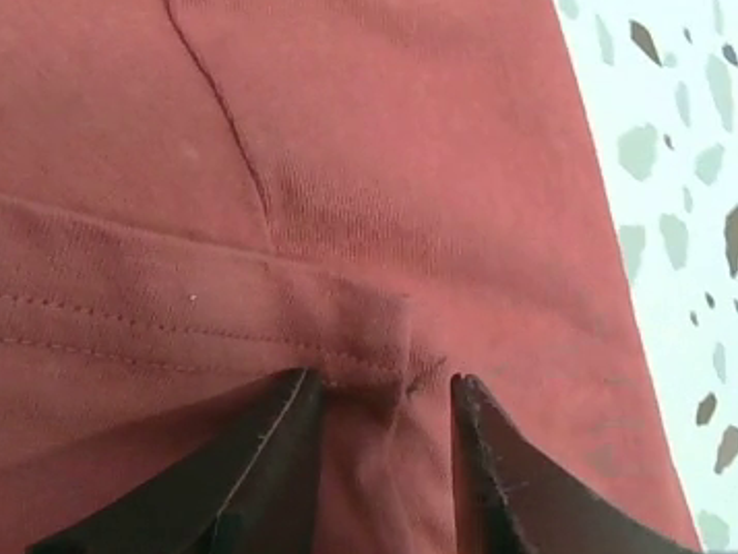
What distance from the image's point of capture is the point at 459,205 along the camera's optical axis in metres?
0.162

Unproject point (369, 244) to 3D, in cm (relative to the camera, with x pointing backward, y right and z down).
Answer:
(-14.8, 0.0, -0.6)

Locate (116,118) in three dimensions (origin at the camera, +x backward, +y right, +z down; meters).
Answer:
(-0.123, -0.038, -0.024)

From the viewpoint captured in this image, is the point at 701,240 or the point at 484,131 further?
the point at 701,240

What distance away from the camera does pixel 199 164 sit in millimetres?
131

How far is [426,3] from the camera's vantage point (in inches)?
6.33

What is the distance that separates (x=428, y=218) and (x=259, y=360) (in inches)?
1.75

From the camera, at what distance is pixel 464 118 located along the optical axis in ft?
0.550

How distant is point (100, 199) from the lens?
0.395 feet

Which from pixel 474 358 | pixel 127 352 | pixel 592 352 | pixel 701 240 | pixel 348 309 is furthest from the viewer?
pixel 701 240

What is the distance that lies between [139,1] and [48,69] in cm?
1.9

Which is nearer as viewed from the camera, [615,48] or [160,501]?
[160,501]

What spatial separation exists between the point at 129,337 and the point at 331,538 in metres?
0.050

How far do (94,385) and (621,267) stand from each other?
0.135 m

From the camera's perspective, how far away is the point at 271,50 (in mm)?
139

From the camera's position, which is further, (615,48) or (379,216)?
(615,48)

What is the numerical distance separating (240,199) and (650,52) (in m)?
0.156

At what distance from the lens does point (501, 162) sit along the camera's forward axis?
17.4cm

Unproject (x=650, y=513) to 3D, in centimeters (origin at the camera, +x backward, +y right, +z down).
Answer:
(-20.9, 7.4, 6.3)

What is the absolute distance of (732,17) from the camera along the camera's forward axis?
269mm

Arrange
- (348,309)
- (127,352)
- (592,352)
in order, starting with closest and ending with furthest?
(127,352), (348,309), (592,352)

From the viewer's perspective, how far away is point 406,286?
153 millimetres

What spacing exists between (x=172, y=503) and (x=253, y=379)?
47 millimetres
